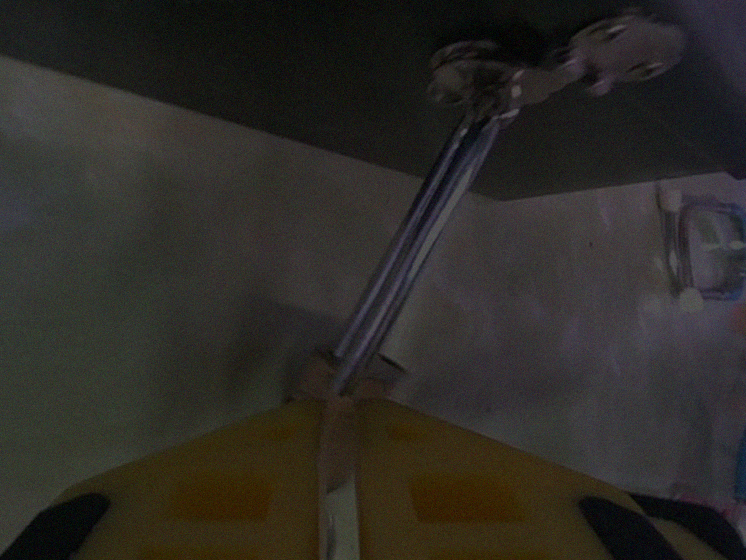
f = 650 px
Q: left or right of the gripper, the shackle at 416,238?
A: Right.
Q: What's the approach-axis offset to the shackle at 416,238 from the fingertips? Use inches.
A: 0.6 in.
